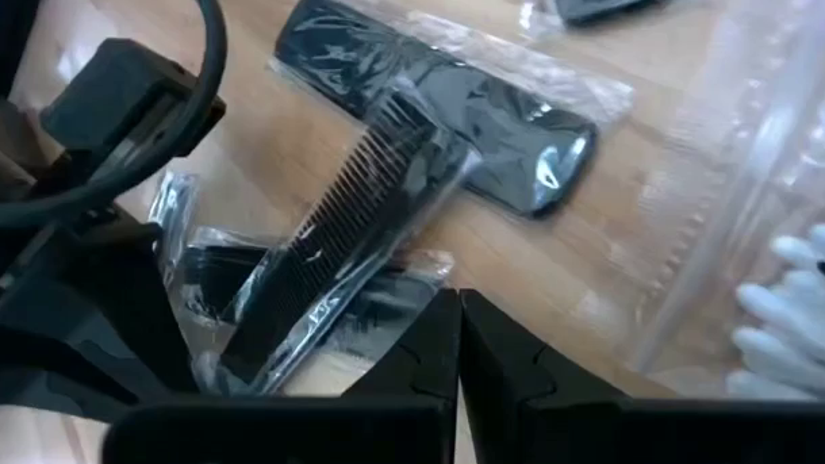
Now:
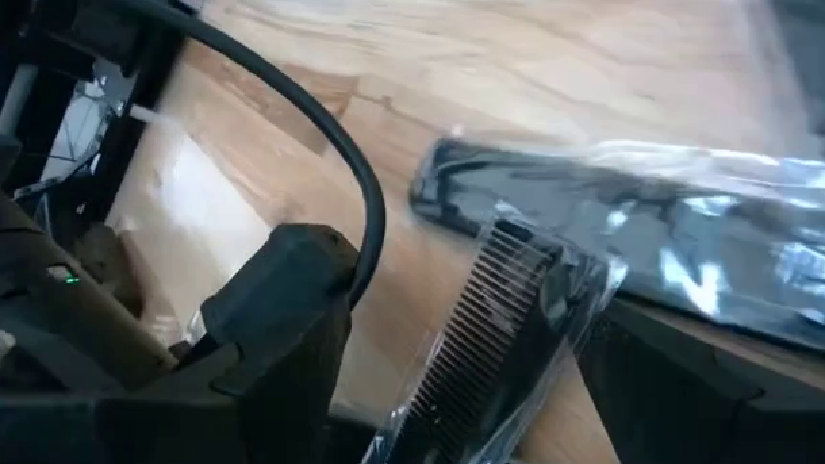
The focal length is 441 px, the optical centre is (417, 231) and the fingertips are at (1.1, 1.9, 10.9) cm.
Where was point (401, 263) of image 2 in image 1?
[276, 111]
